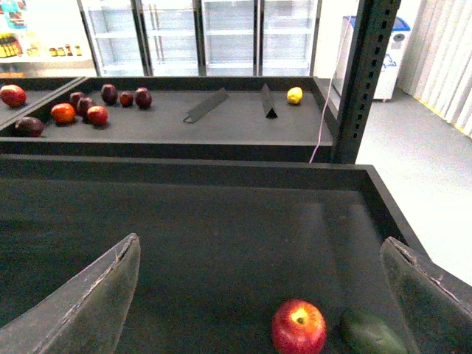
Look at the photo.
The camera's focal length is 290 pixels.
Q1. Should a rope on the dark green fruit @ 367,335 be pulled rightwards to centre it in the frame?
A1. No

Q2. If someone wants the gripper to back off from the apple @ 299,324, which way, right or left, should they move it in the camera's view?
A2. Left

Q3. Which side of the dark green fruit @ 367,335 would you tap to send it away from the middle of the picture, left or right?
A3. Left

